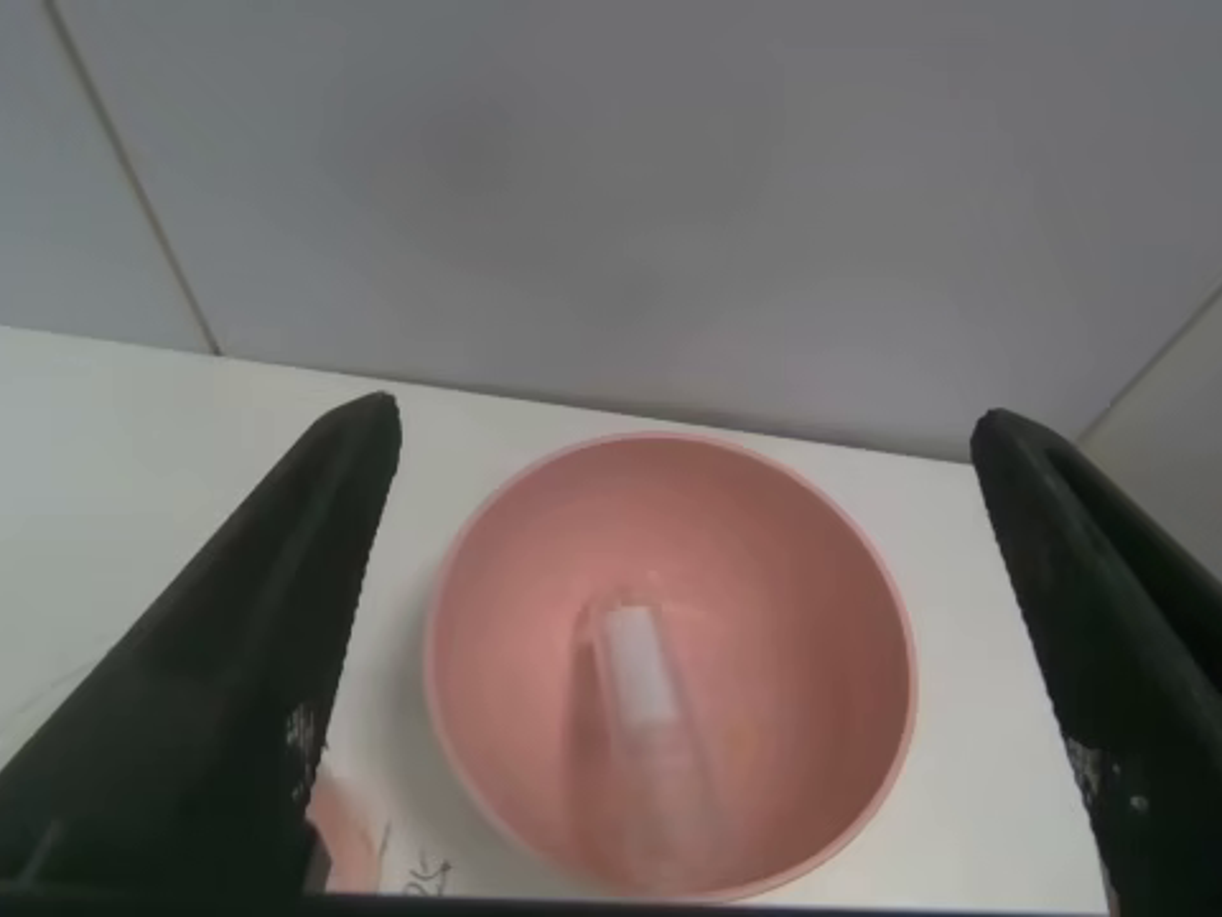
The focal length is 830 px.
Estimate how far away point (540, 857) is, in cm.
21.0
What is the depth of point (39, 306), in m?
0.374
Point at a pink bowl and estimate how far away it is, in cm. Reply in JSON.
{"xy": [663, 513], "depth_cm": 30.9}
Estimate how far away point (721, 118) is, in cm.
26.0
